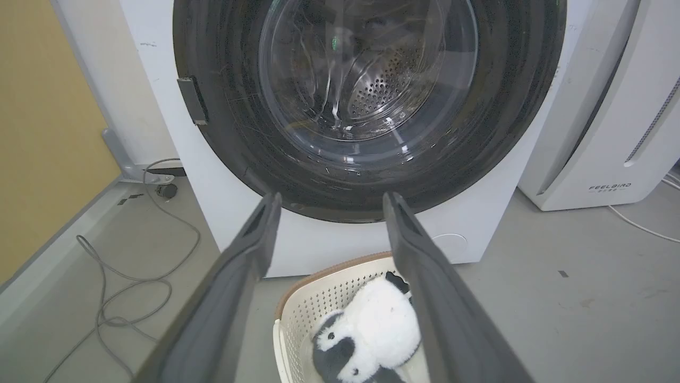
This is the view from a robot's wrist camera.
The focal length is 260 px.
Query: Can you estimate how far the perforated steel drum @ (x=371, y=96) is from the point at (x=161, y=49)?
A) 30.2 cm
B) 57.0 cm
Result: A
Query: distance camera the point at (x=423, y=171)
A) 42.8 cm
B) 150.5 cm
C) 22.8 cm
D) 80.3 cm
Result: A
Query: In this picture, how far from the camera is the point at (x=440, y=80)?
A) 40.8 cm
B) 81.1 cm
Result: A
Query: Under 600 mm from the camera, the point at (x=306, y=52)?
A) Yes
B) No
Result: A
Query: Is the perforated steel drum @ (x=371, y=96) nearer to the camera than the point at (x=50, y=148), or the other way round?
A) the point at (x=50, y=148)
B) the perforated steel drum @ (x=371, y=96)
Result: B
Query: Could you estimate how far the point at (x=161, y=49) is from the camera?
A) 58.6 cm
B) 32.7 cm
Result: B
